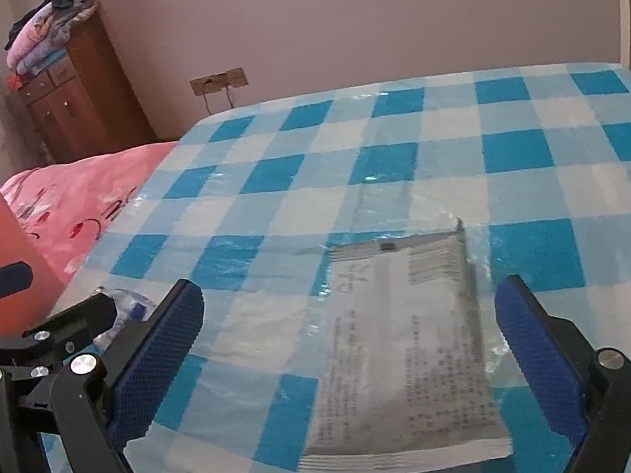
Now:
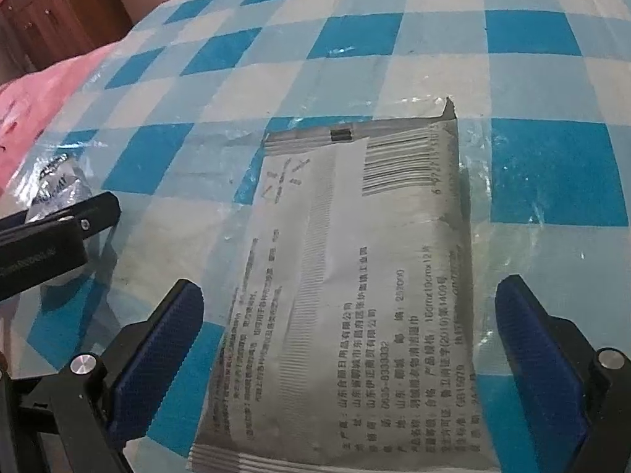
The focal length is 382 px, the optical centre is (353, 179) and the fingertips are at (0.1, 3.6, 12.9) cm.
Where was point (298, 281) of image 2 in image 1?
[373, 340]
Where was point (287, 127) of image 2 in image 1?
[344, 240]
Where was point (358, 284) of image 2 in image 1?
[413, 336]
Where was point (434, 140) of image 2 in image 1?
[452, 247]
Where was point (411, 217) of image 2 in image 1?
[442, 295]
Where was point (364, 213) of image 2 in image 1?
[412, 296]
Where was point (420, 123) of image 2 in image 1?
[442, 237]
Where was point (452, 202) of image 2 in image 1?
[465, 285]
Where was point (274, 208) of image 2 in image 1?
[349, 297]
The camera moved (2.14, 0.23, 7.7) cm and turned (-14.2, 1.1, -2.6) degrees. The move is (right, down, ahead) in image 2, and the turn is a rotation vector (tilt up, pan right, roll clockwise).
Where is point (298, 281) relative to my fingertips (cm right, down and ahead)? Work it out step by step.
Same point in image 1: (373, 340)
Lens distortion: small
Without the rotation = (373, 340) rotated by (14.2, -1.1, 2.6) degrees = (360, 238)
Disparity in x = 360 - 298 = 62 px
Pixels from centre = 360 - 353 = 7 px
Depth = (focal length × move right - pixels from centre × move ahead) / disparity = (382 × 2.14 - 7 × 7.7) / 62 = (817.48 - 53.9) / 62 = 763.58 / 62 = 12.3 cm
Right of the camera = (x - centre x) × depth / focal length = (298 - 353) × 12.3 / 382 = -1.8 cm
Down from the camera = (y - centre y) × depth / focal length = (281 - 179) × 12.3 / 382 = 3.3 cm
From the fingertips = (right, down, depth) - fingertips = (-1.8, 3.3, 12.3) - (0.1, 3.6, 12.9) = (-1.9, -0.3, -0.6) cm
Would closing now pinch that exact spot? yes
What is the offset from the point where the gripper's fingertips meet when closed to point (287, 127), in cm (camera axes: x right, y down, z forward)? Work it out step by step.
Same point in image 1: (344, 240)
Lens distortion: small
Without the rotation = (344, 240) rotated by (14.2, -1.1, 2.6) degrees = (336, 144)
Disparity in x = 336 - 287 = 49 px
Pixels from centre = 336 - 353 = -17 px
Depth = (focal length × move right - pixels from centre × move ahead) / disparity = (382 × 2.14 - (-17) × 7.7) / 49 = (817.48 - (-130.9)) / 49 = 948.38 / 49 = 19.4 cm
Right of the camera = (x - centre x) × depth / focal length = (287 - 353) × 19.4 / 382 = -3.4 cm
Down from the camera = (y - centre y) × depth / focal length = (127 - 179) × 19.4 / 382 = -2.6 cm
From the fingertips = (right, down, depth) - fingertips = (-3.4, -2.6, 19.4) - (0.1, 3.6, 12.9) = (-3.5, -6.2, 6.5) cm
Would closing now pinch that exact spot? no
